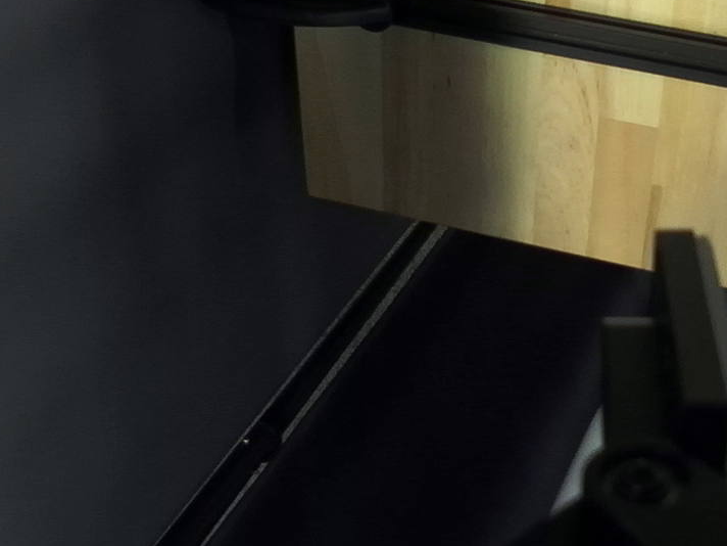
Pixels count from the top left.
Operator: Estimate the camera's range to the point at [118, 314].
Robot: 70.5 cm
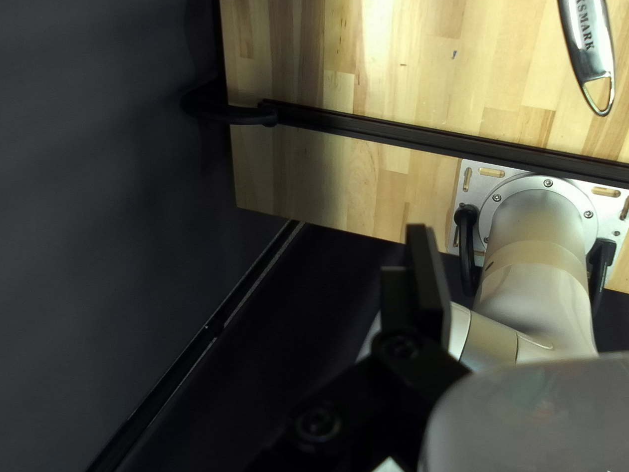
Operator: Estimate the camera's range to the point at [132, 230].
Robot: 65.2 cm
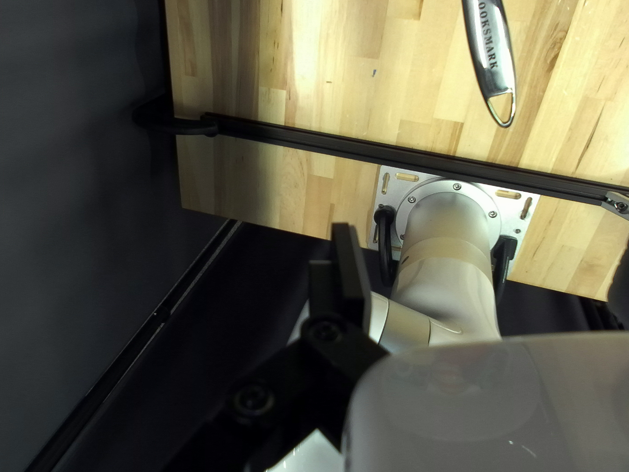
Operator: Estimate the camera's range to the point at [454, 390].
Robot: 7.1 cm
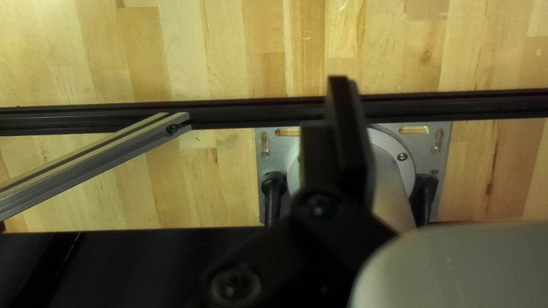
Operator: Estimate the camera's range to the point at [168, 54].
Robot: 48.8 cm
